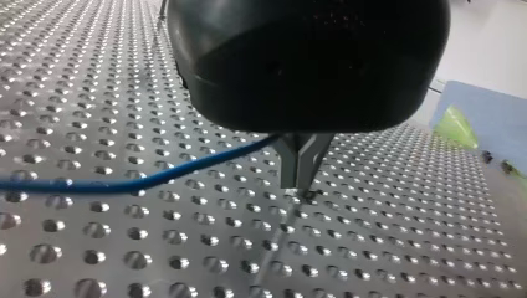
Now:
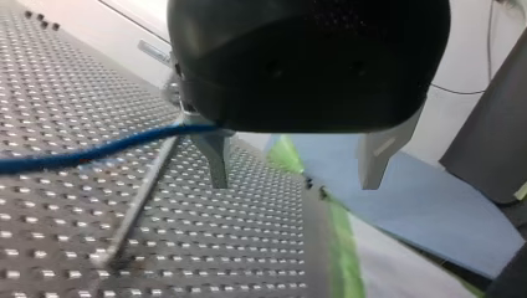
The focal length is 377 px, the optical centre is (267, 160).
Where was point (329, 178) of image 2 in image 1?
[509, 153]
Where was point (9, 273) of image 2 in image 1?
[225, 190]
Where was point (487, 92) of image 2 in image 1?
out of view
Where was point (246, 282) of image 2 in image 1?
[440, 230]
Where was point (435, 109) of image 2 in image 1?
out of view
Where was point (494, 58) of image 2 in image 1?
out of view
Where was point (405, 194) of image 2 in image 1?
out of view
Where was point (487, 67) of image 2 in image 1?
out of view
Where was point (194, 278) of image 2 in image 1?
[384, 218]
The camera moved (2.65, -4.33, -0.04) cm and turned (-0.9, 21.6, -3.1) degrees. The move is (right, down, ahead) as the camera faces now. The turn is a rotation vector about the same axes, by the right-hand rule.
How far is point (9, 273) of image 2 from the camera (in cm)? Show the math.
Match in image 1: (225, 190)
Lens distortion: small
With the camera's turn undone = (225, 190) rotated by (0.9, -21.6, 3.1) degrees = (65, 181)
Disparity in y = 181 - 273 = -92 px
Pixels from centre = 181 - 160 = 21 px
Depth = (focal length * move down - pixels from centre * move ahead) / disparity = (377 * (-4.33) - 21 * (-0.04)) / (-92) = (-1632.41 - (-0.84)) / (-92) = -1631.57 / (-92) = 17.7 cm
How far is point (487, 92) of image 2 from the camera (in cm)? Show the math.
Match in image 1: out of view, so can't triangulate
Estimated depth ≈ 124.1 cm
